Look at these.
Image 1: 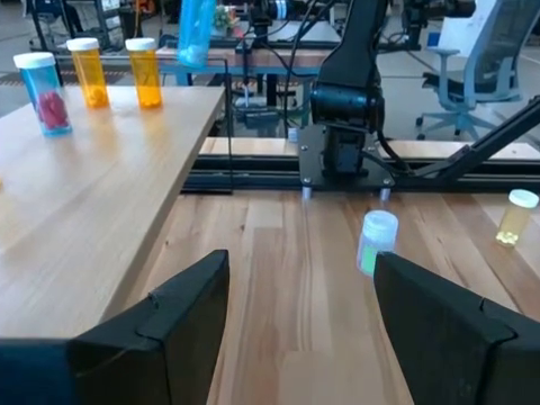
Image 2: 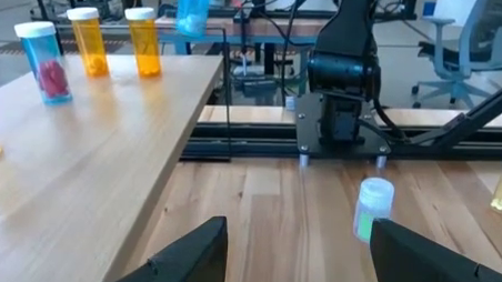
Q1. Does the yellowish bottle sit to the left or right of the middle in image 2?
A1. left

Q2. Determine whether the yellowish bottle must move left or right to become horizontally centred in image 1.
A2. right

